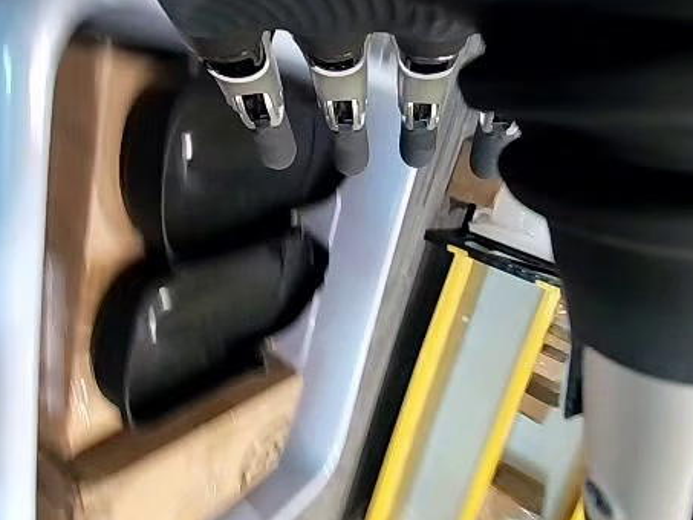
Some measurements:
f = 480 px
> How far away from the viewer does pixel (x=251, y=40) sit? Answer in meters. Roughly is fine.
Depth: 0.11m.
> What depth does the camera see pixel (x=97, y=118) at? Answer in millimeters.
292mm or so.
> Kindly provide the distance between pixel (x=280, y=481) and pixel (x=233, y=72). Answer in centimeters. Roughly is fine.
Roughly 52cm.
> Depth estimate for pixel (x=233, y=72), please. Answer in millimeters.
Roughly 132mm.
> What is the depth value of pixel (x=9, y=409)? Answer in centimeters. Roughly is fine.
24cm.
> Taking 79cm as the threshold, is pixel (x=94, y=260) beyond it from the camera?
No
